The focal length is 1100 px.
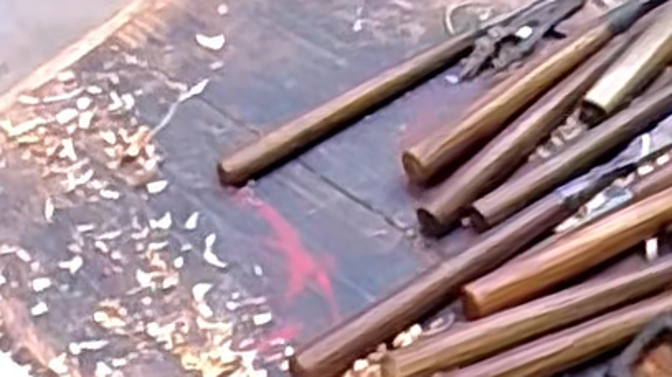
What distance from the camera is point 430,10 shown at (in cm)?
64.3

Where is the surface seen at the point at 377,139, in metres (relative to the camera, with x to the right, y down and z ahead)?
(0.022, -0.026, 0.580)

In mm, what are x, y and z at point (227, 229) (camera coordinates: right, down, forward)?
(-54, 20, 551)

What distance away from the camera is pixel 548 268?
0.51 metres

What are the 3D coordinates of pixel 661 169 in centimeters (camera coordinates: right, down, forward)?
(16.5, -1.0, 55.0)

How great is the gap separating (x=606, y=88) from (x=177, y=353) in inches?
10.23

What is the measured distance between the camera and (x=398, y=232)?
54.7cm

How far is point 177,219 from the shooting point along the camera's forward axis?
1.825ft

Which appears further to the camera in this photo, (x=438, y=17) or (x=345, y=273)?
(x=438, y=17)

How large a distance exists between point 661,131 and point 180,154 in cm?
25.1

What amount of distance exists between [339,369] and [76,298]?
0.13 meters

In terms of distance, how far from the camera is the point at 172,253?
0.54m

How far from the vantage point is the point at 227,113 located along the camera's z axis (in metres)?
0.60

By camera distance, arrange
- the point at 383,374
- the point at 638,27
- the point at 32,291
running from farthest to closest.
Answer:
the point at 638,27 > the point at 32,291 > the point at 383,374

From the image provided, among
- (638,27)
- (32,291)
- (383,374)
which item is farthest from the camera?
(638,27)

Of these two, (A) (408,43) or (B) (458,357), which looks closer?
(B) (458,357)

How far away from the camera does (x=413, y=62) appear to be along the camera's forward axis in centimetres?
61.1

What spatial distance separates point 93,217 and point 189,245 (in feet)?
0.17

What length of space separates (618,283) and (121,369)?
0.757ft

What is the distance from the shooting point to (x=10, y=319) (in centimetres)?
52.2

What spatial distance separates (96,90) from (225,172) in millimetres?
103

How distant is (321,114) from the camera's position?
1.914 ft

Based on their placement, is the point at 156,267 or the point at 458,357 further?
the point at 156,267
